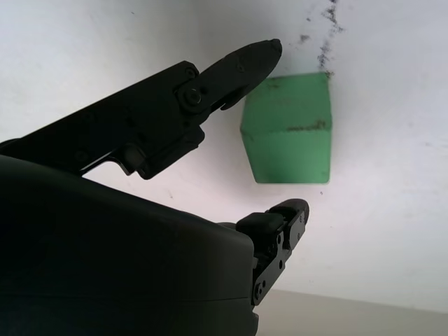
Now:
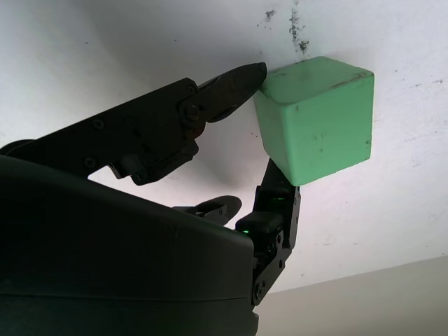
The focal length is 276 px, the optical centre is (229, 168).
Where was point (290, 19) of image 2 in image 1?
[321, 48]
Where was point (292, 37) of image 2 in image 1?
[318, 64]
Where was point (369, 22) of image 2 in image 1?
[394, 73]
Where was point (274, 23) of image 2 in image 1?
[305, 47]
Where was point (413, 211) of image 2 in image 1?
[392, 256]
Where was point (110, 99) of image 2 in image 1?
[141, 66]
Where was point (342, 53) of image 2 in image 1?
[362, 93]
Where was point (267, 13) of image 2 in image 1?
[301, 36]
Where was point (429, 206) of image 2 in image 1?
[409, 257]
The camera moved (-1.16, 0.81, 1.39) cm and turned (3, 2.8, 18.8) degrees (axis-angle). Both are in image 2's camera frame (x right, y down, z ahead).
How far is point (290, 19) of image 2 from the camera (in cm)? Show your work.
In image 1: (321, 48)
Lens distortion: small
Corrected for the turn = (321, 48) rotated by (-3, -2.8, -18.8) degrees = (265, 46)
Shift in y = 46 - 19 = 27 px
Pixels from centre = 46 - 168 = -122 px
Depth = (focal length * move down - pixels from centre * move ahead) / shift = (276 * 0.81 - (-122) * 1.39) / 27 = (223.56 - (-169.58)) / 27 = 393.14 / 27 = 14.6 cm
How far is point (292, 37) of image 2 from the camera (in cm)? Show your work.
In image 1: (318, 64)
Lens distortion: small
Corrected for the turn = (318, 64) rotated by (-3, -2.8, -18.8) degrees = (267, 61)
Shift in x = 267 - 292 = -25 px
Pixels from centre = 267 - 229 = 38 px
Depth = (focal length * move right - pixels from centre * move ahead) / shift = (276 * (-1.16) - 38 * 1.39) / (-25) = (-320.16 - 52.82) / (-25) = -372.98 / (-25) = 14.9 cm
